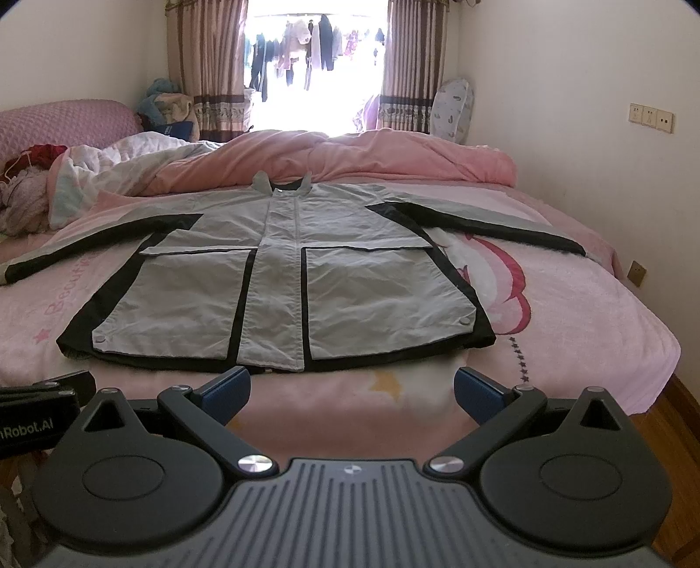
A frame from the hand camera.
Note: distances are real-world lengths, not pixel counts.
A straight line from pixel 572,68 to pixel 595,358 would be 178.6 centimetres long.
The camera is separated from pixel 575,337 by 29.1 centimetres.
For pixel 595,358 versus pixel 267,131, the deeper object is pixel 267,131.
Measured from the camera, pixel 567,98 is 122.9 centimetres away.
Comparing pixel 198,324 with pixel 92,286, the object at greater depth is pixel 92,286.
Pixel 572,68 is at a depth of 111.4 centimetres.
